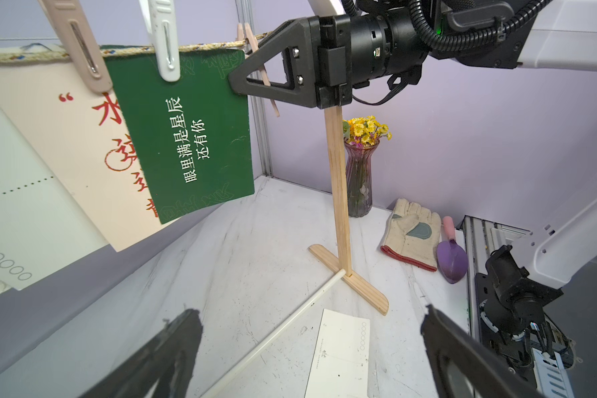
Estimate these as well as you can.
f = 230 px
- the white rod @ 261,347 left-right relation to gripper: Left
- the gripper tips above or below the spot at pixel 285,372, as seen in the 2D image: Above
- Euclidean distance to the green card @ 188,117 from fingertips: 18.5 centimeters
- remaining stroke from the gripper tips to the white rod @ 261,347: 18.0 centimeters
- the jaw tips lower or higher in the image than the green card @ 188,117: Lower
